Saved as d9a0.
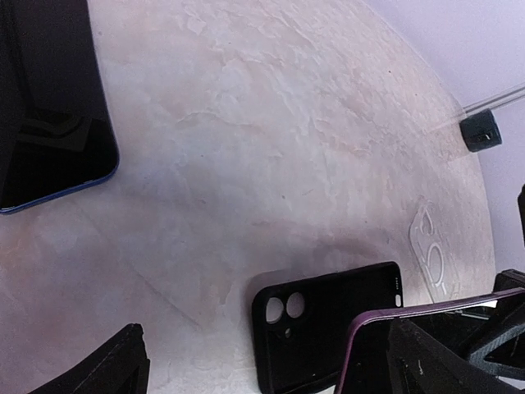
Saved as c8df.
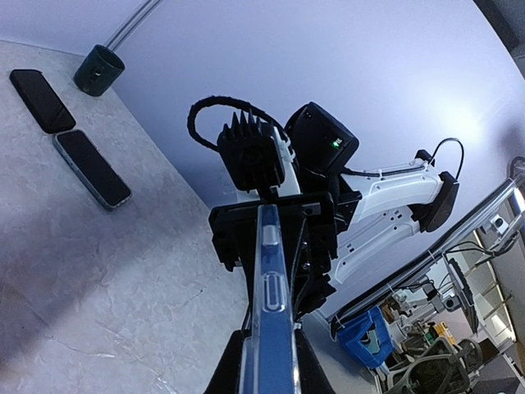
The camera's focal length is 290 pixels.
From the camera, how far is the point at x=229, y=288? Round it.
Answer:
About 20 inches from the camera.
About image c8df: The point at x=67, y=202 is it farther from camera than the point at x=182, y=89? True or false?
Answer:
false
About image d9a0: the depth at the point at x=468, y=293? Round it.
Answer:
About 15 inches.
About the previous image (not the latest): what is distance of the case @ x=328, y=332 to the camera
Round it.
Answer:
Looks like 7 inches.
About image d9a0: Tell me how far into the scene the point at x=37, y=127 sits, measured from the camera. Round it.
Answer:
That's 4 inches.
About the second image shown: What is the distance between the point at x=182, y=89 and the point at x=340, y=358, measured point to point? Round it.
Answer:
I'd say 32 inches.
